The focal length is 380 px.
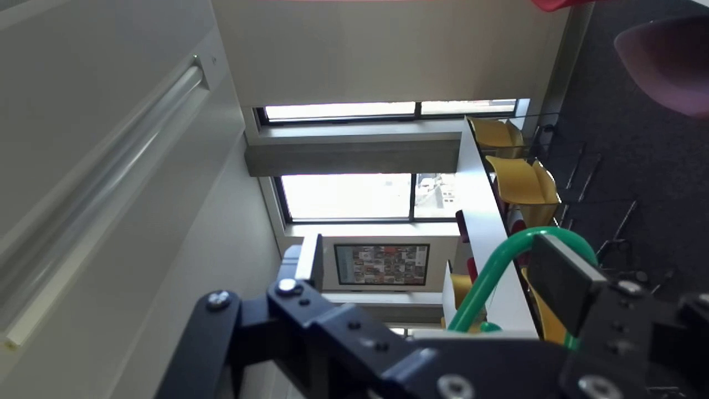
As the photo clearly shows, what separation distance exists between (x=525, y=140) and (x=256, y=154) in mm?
2651

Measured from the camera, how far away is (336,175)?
156.58 inches

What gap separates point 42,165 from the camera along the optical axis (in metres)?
1.061

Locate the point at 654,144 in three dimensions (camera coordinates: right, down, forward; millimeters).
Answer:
(1655, -292, 2051)

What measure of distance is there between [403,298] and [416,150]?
8.164 feet

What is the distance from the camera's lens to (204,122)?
2.027 m

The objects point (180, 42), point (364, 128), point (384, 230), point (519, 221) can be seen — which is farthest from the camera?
point (384, 230)

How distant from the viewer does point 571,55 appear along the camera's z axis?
115.31 inches

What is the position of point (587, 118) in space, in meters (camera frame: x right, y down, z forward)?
(1.701, -0.570, 2.697)

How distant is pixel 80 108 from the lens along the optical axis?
3.933ft

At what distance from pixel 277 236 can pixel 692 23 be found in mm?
4268

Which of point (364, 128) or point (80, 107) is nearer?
point (80, 107)

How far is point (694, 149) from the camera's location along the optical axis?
1.794 meters

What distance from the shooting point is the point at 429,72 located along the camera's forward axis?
3310 millimetres

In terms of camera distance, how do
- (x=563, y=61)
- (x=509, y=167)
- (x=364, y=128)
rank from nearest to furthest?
(x=509, y=167), (x=563, y=61), (x=364, y=128)

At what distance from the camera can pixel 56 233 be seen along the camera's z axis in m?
1.125

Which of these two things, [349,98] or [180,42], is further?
[349,98]

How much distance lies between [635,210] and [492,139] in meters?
1.005

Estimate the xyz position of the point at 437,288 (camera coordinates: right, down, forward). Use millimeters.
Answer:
(1242, 1264, 5323)

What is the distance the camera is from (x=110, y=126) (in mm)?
1328

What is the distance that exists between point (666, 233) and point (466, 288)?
1715 mm

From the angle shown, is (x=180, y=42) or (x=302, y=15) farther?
(x=302, y=15)

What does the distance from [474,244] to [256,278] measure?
2280 mm
